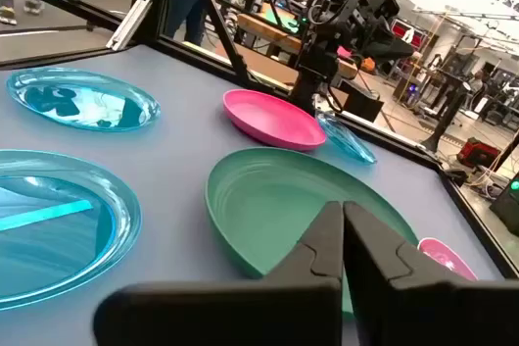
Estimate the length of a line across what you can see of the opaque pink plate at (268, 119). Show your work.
Actual span ≈ 19.3 cm
Opposite edges: (223, 101), (324, 141)
Span in the image = √((324 - 223)² + (141 - 101)²) = 109 px
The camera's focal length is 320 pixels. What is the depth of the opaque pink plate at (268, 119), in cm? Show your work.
Depth = focal length · actual span / span in the image = 320 · 19.3 / 109 = 56.7 cm
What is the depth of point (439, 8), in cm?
439.4
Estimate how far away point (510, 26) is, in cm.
408.6
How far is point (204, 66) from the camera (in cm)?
69.9
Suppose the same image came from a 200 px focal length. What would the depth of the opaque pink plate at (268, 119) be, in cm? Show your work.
Depth = focal length · actual span / span in the image = 200 · 19.3 / 109 = 35.4 cm
